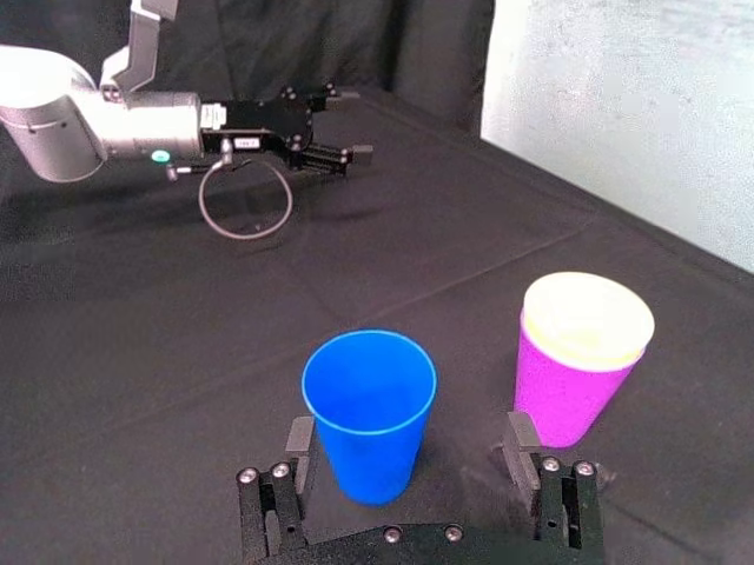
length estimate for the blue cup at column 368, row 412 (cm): 9.1
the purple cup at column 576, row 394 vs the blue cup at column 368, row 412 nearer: purple cup
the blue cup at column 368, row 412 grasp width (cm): 5.8
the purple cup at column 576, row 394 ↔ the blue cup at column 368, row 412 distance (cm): 11.7
